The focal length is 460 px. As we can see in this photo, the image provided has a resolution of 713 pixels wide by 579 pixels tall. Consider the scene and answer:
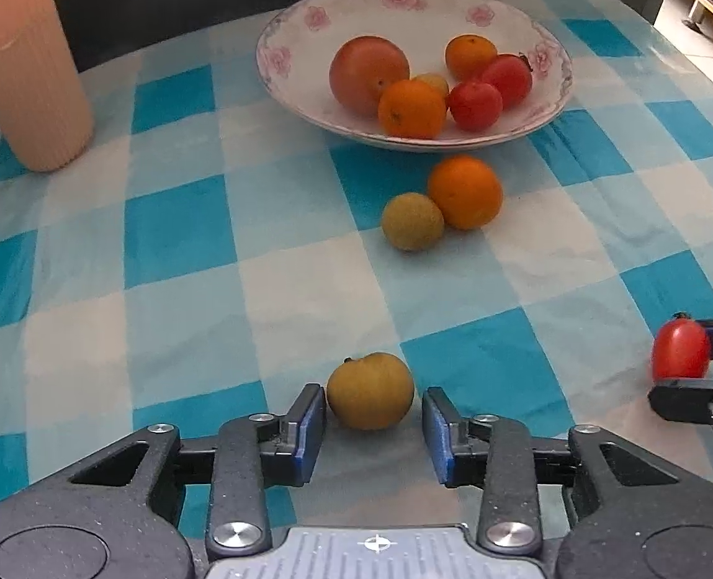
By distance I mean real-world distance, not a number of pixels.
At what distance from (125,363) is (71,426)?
3.7 centimetres

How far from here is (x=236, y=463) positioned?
8.5cm

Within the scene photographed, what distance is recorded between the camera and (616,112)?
10.20 inches

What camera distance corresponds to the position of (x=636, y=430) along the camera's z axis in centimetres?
16.0

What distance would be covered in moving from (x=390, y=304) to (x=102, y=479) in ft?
0.446

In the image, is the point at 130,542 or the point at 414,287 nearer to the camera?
the point at 130,542

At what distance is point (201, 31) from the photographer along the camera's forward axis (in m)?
0.302

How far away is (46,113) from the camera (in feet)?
0.678

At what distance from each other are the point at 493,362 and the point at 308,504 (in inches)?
3.56

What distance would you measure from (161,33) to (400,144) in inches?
9.33

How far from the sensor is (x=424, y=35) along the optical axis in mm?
282

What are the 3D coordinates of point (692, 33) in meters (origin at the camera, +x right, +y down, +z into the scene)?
(0.972, -0.757, 0.934)

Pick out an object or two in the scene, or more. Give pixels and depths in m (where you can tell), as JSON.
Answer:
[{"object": "tall ribbed pink cup", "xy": [5, 20]}, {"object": "yellow-brown fruit", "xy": [370, 390], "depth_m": 0.141}, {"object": "flowered plate", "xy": [316, 58], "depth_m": 0.264}, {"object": "tomato", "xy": [681, 349], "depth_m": 0.148}, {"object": "small green-yellow fruit", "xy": [412, 221], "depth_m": 0.192}]

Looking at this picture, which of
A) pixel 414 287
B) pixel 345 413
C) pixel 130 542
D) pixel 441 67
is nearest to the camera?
pixel 130 542

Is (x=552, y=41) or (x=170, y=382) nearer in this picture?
(x=170, y=382)

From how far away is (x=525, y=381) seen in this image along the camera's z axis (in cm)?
17.4

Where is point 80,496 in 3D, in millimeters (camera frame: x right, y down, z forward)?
(-48, 35, 64)

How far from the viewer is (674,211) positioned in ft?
0.712
